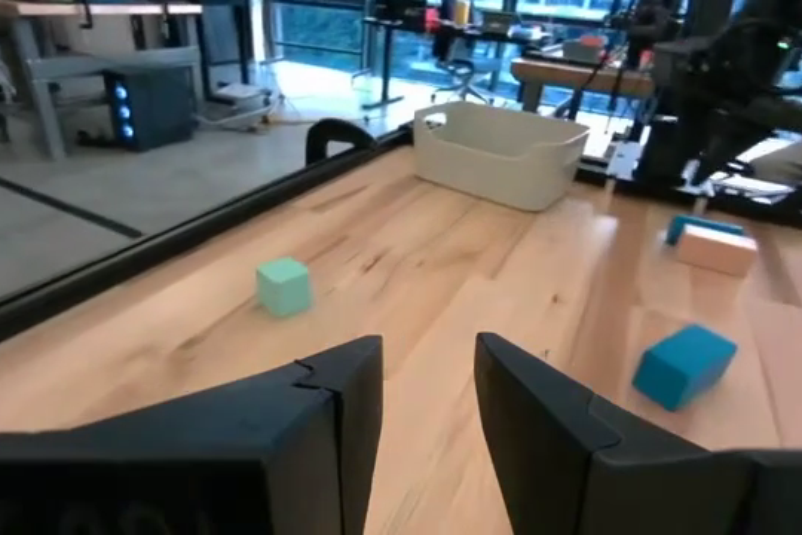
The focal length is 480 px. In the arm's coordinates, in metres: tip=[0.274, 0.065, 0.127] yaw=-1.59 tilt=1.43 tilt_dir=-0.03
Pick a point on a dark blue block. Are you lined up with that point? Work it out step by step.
Dark blue block: at (683, 364)
Going straight down, the gripper lands: below the picture
Offset right in the picture ≈ 0.176 m
Offset up in the picture ≈ 0.135 m
Picture right, in the arm's axes = (cos(yaw), sin(yaw)) = (cos(-1.59), sin(-1.59)) = (-0.019, -1.000)
Picture up, in the arm's axes = (-sin(yaw), cos(yaw)) = (1.000, -0.019)
Move = offset right × picture right + offset up × picture up = 0.176 × (-0.019, -1.000) + 0.135 × (1.000, -0.019) = (0.132, -0.179) m
Goal = tip + move = (0.274, 0.065) + (0.132, -0.179) = (0.406, -0.114) m
Length of the move = √(0.132² + (-0.179)²) = 0.222 m
Lined up (within 0.02 m)? 0.222 ≥ 0.02, so no
